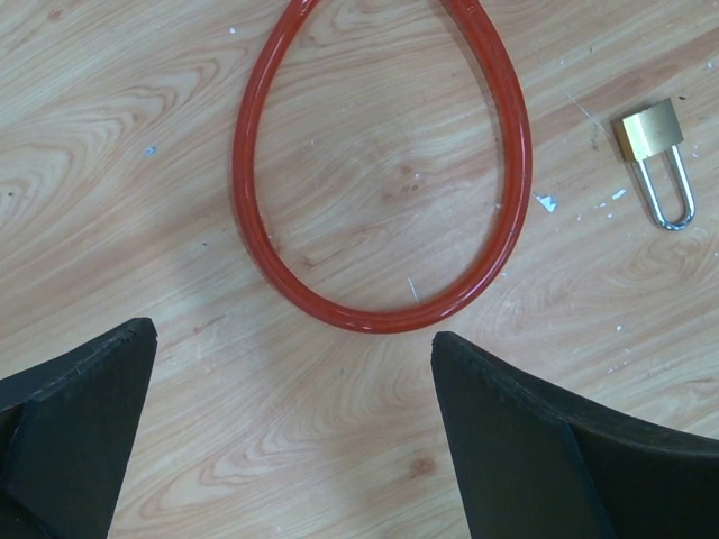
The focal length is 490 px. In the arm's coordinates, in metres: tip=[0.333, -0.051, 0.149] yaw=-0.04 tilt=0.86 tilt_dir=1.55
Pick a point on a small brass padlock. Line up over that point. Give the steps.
Small brass padlock: at (647, 129)
Where the gripper would land: (299, 303)
Error right in the picture ≈ 0.192 m
Error up in the picture ≈ 0.102 m
Picture right, in the arm's axes = (cos(yaw), sin(yaw)) = (cos(-0.04), sin(-0.04)) = (0.999, -0.040)
Picture up, in the arm's axes = (-sin(yaw), cos(yaw)) = (0.040, 0.999)
Move = error right · picture right + error up · picture up = 0.192 · (0.999, -0.040) + 0.102 · (0.040, 0.999) = (0.196, 0.094) m
Target = tip + move = (0.333, -0.051) + (0.196, 0.094) = (0.529, 0.043) m
Length of the move = √(0.196² + 0.094²) = 0.217 m
Lined up already (within 0.02 m)? 0.217 ≥ 0.02, so no
